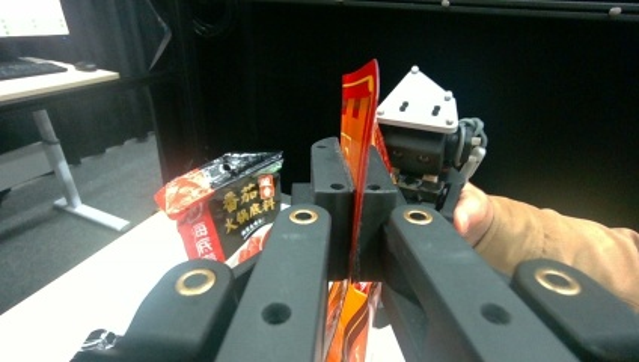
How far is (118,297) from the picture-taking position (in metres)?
0.445

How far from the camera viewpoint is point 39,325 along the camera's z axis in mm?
404

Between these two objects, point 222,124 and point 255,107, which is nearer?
point 255,107

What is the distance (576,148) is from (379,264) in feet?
3.604

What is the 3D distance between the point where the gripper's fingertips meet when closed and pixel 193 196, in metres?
0.251

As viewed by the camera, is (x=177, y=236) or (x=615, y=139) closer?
(x=177, y=236)

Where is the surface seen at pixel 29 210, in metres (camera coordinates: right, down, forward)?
(-1.534, 0.154, 1.716)

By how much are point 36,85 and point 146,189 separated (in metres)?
0.928

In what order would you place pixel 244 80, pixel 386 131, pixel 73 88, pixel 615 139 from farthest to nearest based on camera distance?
pixel 244 80 → pixel 73 88 → pixel 615 139 → pixel 386 131

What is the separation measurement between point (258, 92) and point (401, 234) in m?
1.319

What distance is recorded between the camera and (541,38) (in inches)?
33.59

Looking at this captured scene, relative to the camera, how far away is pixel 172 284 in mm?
58

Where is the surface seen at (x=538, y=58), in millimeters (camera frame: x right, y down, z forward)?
(590, -331, 871)

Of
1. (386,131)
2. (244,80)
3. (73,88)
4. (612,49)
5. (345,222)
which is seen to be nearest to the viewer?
(345,222)

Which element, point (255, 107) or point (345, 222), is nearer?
point (345, 222)

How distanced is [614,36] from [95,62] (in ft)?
8.239

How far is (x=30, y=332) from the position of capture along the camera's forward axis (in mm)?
396

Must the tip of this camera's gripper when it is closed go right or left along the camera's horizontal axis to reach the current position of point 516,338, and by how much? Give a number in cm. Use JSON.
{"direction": "right", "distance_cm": 2.3}

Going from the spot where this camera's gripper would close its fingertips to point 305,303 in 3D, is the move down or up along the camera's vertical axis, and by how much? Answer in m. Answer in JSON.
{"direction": "down", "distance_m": 0.025}

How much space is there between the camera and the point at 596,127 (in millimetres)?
882

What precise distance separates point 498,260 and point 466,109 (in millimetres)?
795

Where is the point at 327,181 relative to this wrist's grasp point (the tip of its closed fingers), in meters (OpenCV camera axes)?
(-0.002, 0.005, -0.014)

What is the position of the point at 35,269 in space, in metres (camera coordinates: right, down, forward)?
(-1.191, 0.369, 1.361)

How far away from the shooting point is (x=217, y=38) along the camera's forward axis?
1.290 m

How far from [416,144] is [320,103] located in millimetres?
1021

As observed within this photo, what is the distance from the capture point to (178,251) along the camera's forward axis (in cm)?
53.1

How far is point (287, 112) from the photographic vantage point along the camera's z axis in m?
1.287
